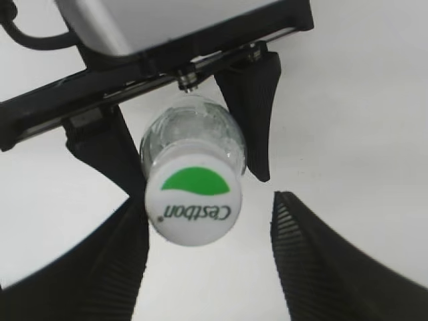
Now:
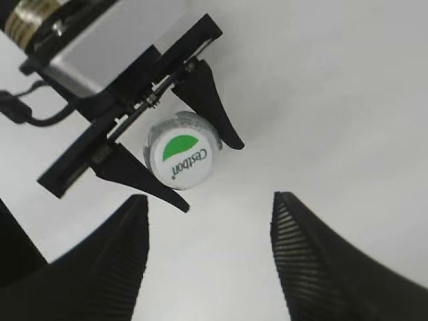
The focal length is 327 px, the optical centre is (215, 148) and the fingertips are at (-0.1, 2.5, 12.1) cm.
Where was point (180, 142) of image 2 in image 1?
[200, 178]
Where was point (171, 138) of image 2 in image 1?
[191, 165]
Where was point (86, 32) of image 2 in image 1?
out of view
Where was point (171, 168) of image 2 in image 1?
[166, 205]
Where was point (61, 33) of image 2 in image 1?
out of view
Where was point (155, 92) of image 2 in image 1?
[196, 68]
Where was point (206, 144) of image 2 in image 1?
[237, 200]
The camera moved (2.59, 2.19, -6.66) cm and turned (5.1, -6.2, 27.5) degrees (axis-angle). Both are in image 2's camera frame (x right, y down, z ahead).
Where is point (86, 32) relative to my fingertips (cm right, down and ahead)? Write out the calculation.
In image 1: out of view, so can't triangulate
Estimated depth ~ 13.1 cm
Right of the camera = (x - centre x) * depth / focal length = (86 - 215) * 13.1 / 327 = -5.2 cm
Down from the camera = (y - centre y) * depth / focal length = (32 - 148) * 13.1 / 327 = -4.6 cm
From the fingertips = (right, down, depth) - fingertips = (-5.2, -4.6, 13.1) - (-0.1, 2.5, 12.1) = (-5.1, -7.1, 1.0) cm
Between the fingers? no
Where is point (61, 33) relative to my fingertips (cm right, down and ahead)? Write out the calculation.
In image 1: out of view, so can't triangulate
Estimated depth ~ 13.6 cm
Right of the camera = (x - centre x) * depth / focal length = (61 - 215) * 13.6 / 327 = -6.4 cm
Down from the camera = (y - centre y) * depth / focal length = (33 - 148) * 13.6 / 327 = -4.8 cm
From the fingertips = (right, down, depth) - fingertips = (-6.4, -4.8, 13.6) - (-0.1, 2.5, 12.1) = (-6.3, -7.3, 1.5) cm
Between the fingers? no
